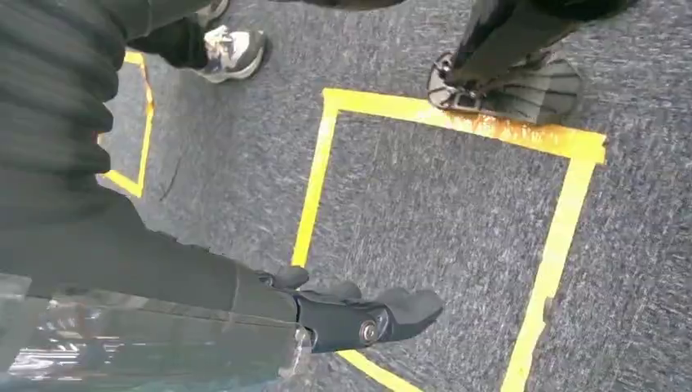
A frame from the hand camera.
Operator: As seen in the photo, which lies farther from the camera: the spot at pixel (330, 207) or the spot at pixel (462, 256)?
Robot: the spot at pixel (330, 207)
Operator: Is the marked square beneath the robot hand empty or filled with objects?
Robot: The floor inside the square is empty, apart from the hand reaching over it.
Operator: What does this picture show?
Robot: A dark robotic hand and arm reach over a carpeted floor marked with tape outlines, with feet visible near the top.
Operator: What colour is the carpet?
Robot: The carpet is grey.
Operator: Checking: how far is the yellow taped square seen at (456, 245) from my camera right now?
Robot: 375 mm
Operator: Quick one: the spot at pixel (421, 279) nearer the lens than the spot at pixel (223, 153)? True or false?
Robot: true
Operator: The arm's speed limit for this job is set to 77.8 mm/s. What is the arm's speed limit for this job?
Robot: The arm's speed limit is 77.8 mm/s.
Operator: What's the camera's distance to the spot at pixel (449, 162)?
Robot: 382 mm
